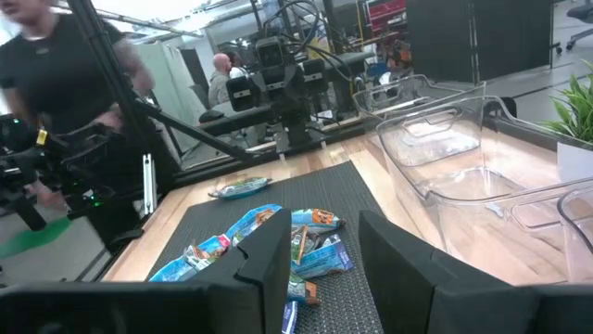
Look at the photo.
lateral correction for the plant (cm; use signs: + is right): +27.3
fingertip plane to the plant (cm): 21.2
